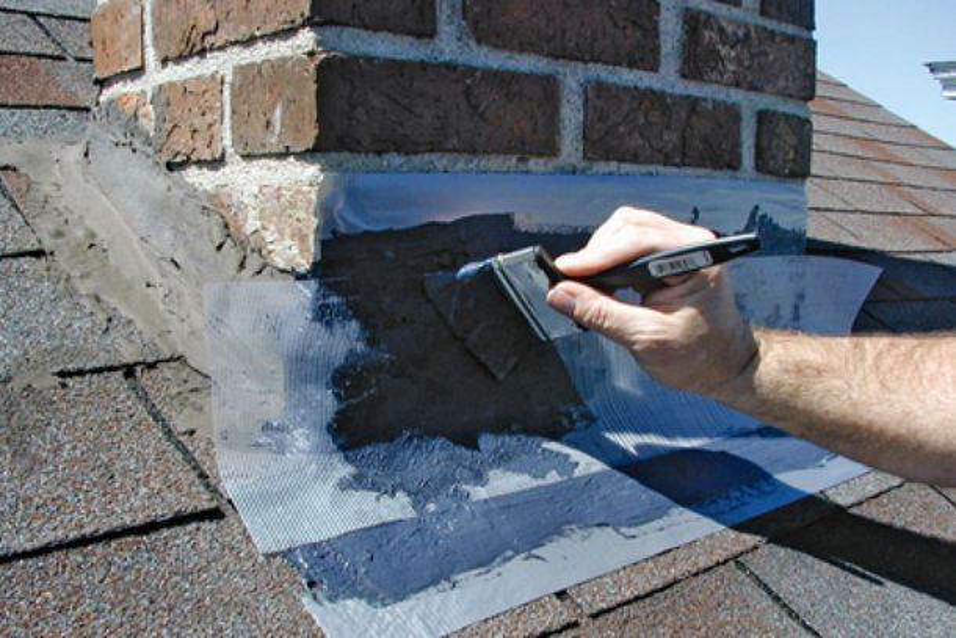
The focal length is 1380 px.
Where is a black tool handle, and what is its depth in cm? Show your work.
Position in the image: (660, 264)
Opposite edges: (552, 282), (759, 246)
Size in pixels = √((759 − 552)² + (282 − 246)²) = 210 px
Physical size ≈ 13.0 cm
Depth = focal length × physical size ÷ size in pixels = 1380 × 13.0 ÷ 210 = 85.4 cm
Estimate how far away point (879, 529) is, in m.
1.021
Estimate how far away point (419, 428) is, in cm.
91.6
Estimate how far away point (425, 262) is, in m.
0.934
